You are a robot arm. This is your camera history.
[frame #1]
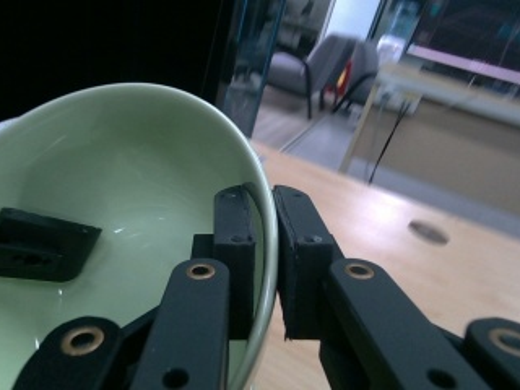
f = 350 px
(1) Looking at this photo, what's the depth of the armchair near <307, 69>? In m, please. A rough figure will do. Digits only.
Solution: 3.31
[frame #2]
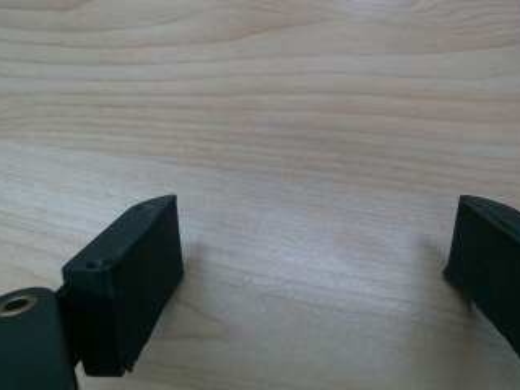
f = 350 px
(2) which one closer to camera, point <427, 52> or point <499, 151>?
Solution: point <499, 151>
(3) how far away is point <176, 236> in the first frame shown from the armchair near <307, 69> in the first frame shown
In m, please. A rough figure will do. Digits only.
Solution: 3.41
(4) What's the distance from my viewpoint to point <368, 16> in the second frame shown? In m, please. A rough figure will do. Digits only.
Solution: 0.16
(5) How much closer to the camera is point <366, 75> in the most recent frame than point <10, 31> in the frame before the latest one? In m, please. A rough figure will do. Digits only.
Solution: 0.82
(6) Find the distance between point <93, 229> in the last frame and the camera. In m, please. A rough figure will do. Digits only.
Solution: 0.11
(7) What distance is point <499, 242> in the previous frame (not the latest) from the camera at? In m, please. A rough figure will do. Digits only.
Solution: 0.50
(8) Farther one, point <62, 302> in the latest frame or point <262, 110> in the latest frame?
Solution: point <262, 110> in the latest frame
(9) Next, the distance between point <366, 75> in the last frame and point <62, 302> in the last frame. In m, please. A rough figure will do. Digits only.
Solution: 0.13
